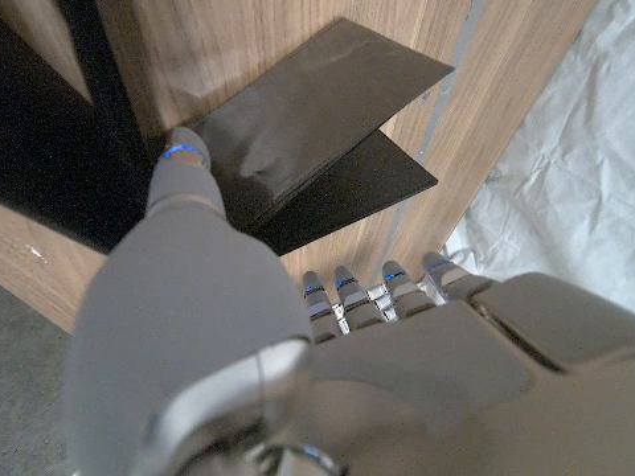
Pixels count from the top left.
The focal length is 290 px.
Query: Point (482, 218) is how far from the camera in inches? Tell me briefly.
Result: Around 28 inches.
Query: Point (519, 95) is how far from the camera in inches? Tell me briefly.
Result: Around 19 inches.
Query: Point (364, 191) is how far from the camera in inches? Tell me briefly.
Result: Around 8 inches.
Query: Point (200, 107) is how far from the camera in inches? Tell me briefly.
Result: Around 9 inches.
